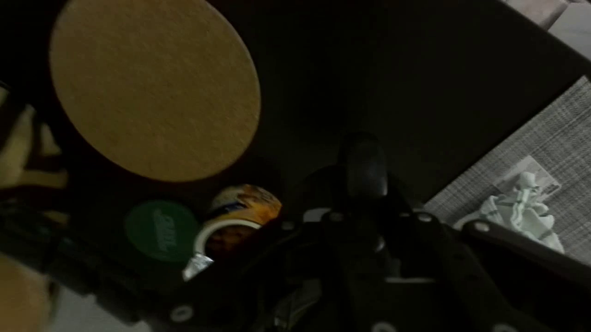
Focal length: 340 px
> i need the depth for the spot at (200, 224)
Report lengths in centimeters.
39 cm from the camera.
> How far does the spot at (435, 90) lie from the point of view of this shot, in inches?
Estimated at 12 in.
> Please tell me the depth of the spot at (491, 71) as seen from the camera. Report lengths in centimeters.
30 cm, roughly.
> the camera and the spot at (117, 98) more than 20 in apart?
No
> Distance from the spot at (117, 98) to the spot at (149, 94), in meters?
Looks like 0.03 m.
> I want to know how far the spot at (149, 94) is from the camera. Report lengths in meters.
Maybe 0.31 m.
